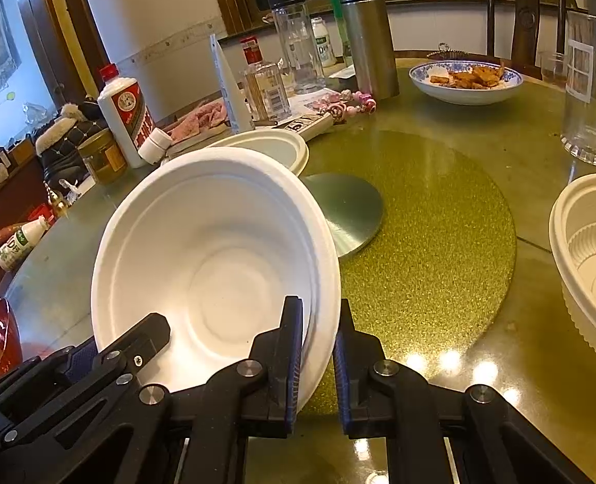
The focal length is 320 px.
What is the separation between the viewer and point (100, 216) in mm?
438

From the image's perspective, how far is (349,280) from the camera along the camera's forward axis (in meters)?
0.22

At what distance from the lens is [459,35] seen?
1109 millimetres

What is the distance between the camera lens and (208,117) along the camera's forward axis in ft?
1.62

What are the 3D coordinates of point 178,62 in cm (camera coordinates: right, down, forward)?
(-69.4, -100.7, 150.6)

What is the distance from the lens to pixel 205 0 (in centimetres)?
123.7

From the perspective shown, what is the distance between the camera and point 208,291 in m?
0.17

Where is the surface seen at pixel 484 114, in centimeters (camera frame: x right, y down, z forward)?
(26.0, -17.5, 36.2)

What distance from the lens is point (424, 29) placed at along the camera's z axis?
1.16 metres

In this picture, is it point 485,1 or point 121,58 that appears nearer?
point 485,1

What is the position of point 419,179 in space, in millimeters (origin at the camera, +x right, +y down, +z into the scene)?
(114, -58, 279)

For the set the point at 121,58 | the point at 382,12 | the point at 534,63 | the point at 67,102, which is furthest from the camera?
the point at 121,58

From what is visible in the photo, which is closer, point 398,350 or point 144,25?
point 398,350

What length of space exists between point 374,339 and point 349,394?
0.085ft

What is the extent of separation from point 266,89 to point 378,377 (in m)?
0.44

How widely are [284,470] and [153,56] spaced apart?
78.49 inches

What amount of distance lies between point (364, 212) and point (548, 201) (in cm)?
18.0

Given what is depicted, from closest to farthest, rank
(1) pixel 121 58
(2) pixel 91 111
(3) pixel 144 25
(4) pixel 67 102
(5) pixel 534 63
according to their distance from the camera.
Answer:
(2) pixel 91 111, (5) pixel 534 63, (4) pixel 67 102, (3) pixel 144 25, (1) pixel 121 58

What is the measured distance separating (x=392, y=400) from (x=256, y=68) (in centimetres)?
45.0

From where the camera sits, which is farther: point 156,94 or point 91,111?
point 156,94

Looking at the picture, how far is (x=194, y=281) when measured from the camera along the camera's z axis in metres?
0.18

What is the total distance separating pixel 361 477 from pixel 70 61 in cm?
185.7

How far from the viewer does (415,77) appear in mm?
414
